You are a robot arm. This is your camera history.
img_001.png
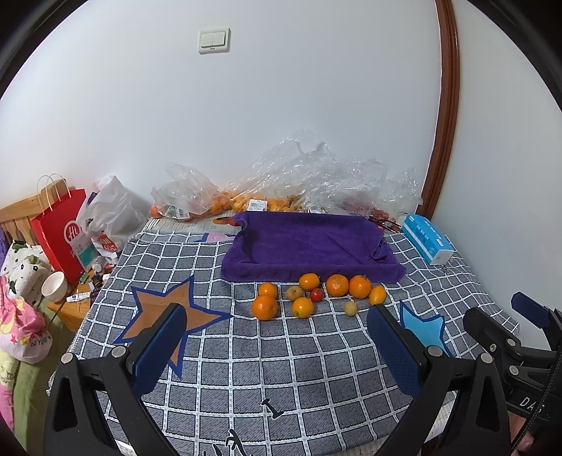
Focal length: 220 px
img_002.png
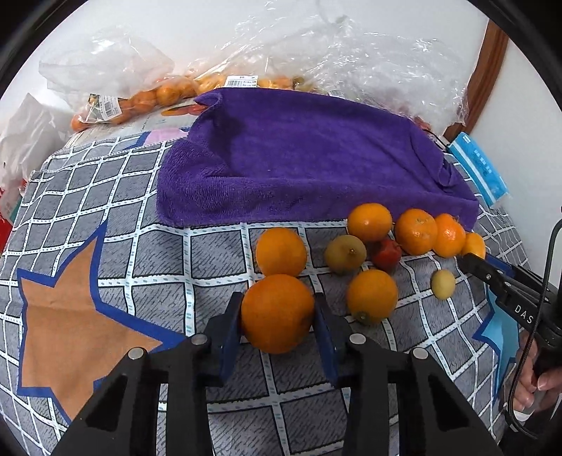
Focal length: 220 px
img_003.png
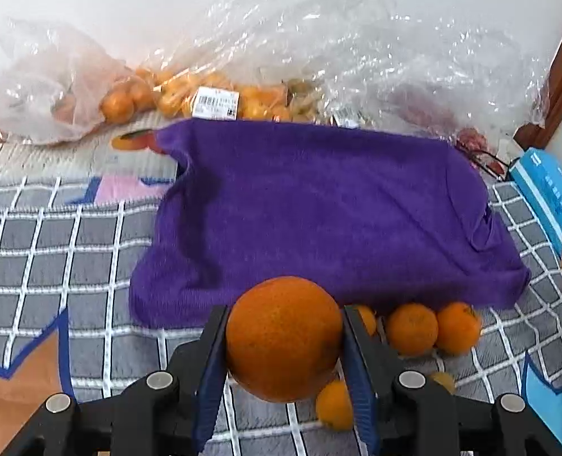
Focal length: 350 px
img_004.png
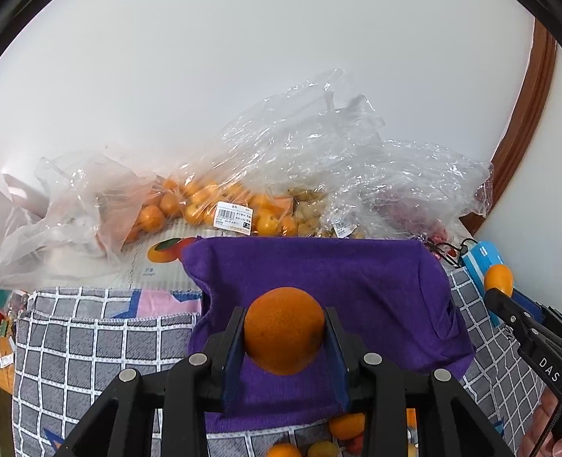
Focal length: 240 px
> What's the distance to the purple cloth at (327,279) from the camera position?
0.304 m
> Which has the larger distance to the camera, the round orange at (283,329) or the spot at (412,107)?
the spot at (412,107)
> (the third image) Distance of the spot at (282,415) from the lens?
0.208 m
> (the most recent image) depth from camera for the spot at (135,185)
0.255 m
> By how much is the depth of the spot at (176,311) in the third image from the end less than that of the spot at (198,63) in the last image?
0.149 m
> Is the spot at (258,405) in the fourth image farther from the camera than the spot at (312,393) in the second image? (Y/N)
Y
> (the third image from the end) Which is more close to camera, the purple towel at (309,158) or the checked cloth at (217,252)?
the checked cloth
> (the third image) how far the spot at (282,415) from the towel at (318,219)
0.179 m
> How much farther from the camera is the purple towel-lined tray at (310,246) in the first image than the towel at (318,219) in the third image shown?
0.168 m
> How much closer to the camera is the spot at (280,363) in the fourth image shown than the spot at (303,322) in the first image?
0.235 m
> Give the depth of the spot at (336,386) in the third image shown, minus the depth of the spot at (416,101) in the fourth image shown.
-0.134 m
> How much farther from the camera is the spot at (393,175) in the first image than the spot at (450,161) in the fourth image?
0.442 m
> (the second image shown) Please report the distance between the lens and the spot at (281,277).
0.105 m
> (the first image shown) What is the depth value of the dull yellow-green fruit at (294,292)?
0.353 m
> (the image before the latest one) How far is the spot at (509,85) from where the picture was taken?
0.432 m
